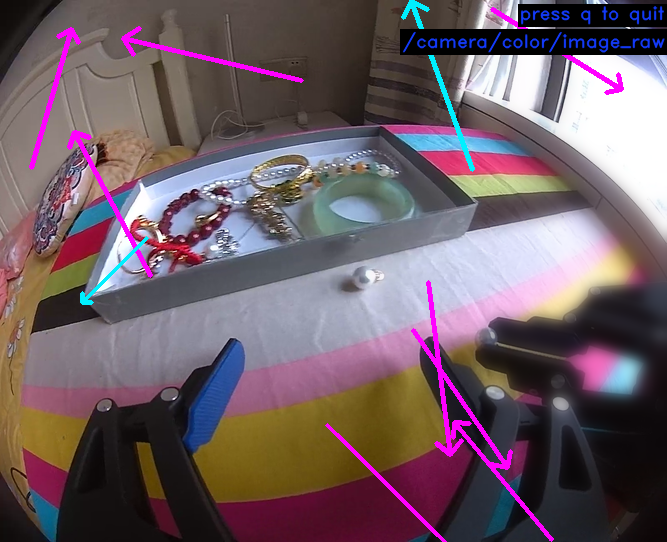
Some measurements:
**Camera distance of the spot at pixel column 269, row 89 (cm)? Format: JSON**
{"estimate_cm": 75.3}

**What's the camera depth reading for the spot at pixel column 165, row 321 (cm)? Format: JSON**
{"estimate_cm": 14.3}

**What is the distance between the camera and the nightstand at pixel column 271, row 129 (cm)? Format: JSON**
{"estimate_cm": 74.5}

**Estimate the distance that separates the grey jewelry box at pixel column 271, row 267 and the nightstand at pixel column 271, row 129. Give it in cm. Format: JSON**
{"estimate_cm": 78.4}

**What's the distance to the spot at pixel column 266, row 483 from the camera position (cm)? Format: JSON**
{"estimate_cm": 8.8}

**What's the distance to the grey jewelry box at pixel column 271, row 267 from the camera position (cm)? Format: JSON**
{"estimate_cm": 14.8}

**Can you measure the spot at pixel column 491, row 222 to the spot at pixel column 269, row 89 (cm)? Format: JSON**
{"estimate_cm": 92.8}

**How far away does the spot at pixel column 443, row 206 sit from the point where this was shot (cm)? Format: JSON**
{"estimate_cm": 19.9}

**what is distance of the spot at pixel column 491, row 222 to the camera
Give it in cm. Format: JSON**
{"estimate_cm": 20.3}

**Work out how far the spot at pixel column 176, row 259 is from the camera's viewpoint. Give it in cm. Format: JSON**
{"estimate_cm": 15.4}

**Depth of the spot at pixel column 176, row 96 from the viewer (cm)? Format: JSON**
{"estimate_cm": 60.8}

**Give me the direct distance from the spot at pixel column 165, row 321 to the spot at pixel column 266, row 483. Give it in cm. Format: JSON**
{"estimate_cm": 11.7}

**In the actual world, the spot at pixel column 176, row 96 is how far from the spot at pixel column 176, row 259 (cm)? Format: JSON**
{"estimate_cm": 87.2}

